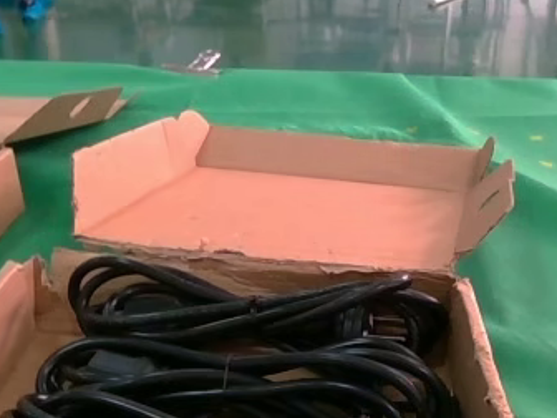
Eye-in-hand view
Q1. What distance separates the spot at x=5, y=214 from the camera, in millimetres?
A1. 473 millimetres

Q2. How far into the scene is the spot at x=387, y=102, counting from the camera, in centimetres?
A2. 65.4 centimetres

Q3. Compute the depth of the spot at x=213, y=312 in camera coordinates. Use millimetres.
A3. 334 millimetres

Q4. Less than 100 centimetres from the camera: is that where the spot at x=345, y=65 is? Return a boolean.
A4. false

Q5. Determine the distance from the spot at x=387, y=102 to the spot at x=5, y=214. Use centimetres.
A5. 36.7 centimetres

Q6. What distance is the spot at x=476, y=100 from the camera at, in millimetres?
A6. 649 millimetres

